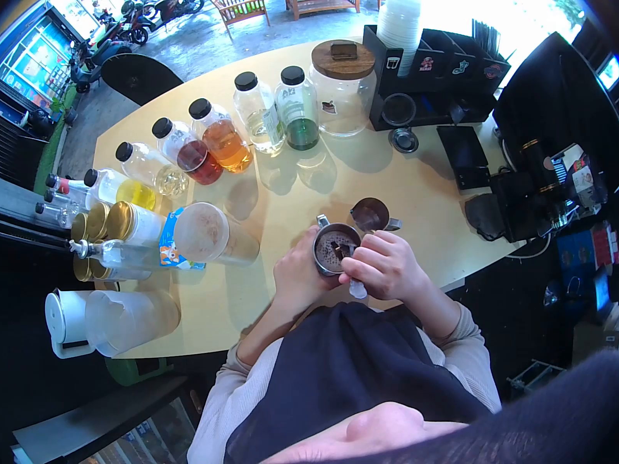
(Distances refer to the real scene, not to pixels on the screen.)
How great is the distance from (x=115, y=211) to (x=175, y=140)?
0.673ft

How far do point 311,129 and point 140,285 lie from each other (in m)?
0.614

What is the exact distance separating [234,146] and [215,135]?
51 millimetres

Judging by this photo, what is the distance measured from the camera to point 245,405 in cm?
21.6

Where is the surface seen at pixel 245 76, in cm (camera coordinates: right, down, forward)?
(-10.8, -27.6, 34.4)

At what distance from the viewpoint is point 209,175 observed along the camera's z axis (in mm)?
540

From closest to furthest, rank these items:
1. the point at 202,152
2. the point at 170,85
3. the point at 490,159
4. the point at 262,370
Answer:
1. the point at 262,370
2. the point at 202,152
3. the point at 490,159
4. the point at 170,85

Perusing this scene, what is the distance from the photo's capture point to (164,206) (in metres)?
0.554

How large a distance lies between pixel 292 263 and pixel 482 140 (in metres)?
0.644

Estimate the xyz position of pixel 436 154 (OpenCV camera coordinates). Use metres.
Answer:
(0.339, -0.207, 0.545)

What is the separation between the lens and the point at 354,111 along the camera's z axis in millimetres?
556

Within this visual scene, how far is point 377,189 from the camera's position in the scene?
0.542 meters

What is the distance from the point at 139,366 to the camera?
3.385ft

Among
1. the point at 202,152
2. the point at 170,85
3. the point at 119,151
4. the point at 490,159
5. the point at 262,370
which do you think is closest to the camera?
the point at 262,370

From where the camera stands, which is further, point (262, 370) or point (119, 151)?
point (119, 151)

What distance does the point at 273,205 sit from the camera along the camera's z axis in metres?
0.539

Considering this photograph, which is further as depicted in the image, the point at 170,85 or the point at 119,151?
the point at 170,85

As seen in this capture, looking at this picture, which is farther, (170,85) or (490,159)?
(170,85)

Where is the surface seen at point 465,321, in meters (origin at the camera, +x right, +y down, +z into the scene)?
(0.276, 0.153, 0.328)

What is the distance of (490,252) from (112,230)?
2.993 ft

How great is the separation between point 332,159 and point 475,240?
1.377 feet

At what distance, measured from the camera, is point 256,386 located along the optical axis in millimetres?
234

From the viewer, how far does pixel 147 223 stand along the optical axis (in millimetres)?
438
